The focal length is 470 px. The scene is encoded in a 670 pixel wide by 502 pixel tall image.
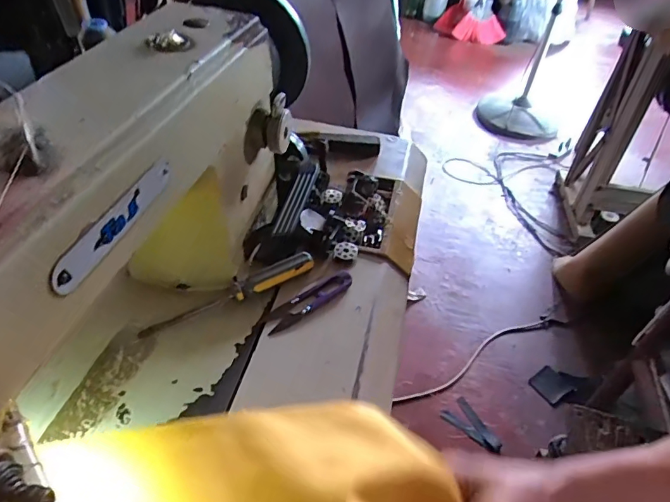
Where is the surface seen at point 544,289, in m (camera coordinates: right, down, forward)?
(0.725, 0.132, 1.618)

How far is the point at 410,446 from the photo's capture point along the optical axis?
0.353 m

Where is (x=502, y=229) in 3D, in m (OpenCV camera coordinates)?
(0.653, -0.083, 1.822)

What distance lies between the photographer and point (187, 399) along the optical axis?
1.238 ft

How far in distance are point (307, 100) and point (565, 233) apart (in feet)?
3.766

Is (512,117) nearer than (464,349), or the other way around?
(464,349)

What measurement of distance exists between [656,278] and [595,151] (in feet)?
2.056

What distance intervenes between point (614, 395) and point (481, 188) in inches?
42.92

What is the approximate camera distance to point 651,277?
1.371m

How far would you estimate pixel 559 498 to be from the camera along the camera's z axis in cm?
33.8

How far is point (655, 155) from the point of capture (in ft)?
6.133

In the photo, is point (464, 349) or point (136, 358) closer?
point (136, 358)

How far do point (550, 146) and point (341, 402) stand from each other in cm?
236.7

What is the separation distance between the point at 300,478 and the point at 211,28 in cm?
34.1

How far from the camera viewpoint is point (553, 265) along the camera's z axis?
1.703 meters

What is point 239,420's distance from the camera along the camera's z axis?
36.4 cm

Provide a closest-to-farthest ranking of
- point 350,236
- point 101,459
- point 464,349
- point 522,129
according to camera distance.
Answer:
point 101,459 < point 350,236 < point 464,349 < point 522,129

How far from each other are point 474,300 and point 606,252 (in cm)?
41.9

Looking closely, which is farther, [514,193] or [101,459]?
[514,193]

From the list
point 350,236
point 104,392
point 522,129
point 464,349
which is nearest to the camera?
point 104,392

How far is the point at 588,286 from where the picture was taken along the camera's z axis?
4.791 ft

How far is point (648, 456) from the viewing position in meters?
0.373

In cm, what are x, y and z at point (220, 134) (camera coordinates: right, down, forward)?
(-9.0, -9.1, 37.2)
